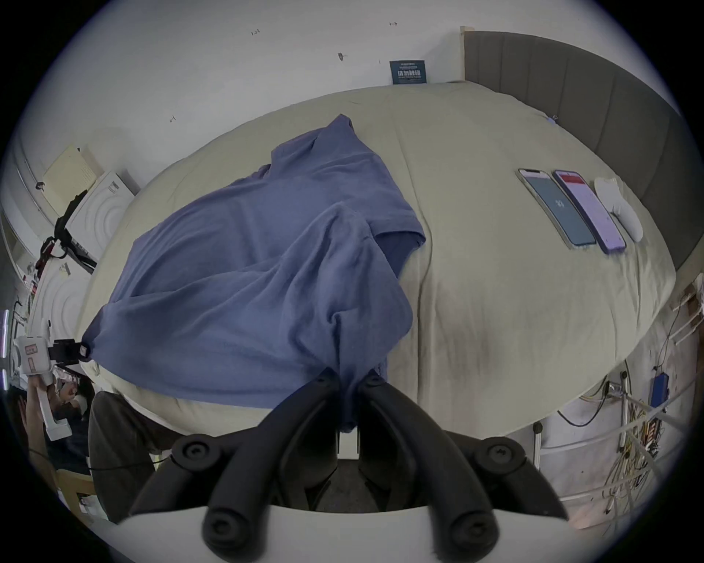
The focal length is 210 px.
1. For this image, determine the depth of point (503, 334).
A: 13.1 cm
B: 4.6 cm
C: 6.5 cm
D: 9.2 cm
A
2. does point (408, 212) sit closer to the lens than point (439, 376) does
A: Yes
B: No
B
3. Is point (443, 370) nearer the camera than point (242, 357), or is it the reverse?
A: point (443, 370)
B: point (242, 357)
A
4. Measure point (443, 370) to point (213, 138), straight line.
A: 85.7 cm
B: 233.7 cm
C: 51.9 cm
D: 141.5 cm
D
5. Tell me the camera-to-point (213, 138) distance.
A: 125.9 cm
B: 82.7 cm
B
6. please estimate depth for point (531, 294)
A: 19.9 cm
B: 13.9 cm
B
